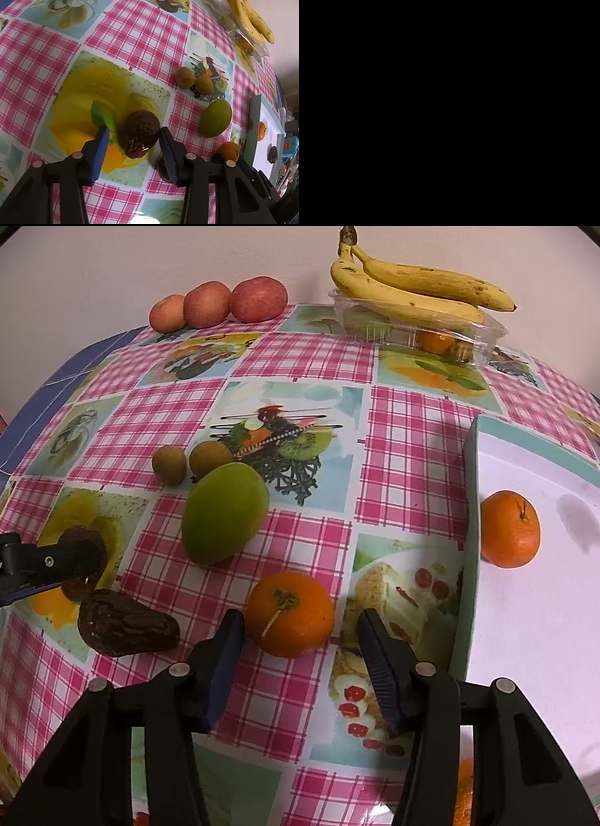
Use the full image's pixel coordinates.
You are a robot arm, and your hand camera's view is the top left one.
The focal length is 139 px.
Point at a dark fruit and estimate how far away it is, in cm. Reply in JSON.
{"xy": [142, 134], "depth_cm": 11.2}
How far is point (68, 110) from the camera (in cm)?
12.0
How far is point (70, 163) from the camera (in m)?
0.07
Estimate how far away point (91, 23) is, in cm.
15.3
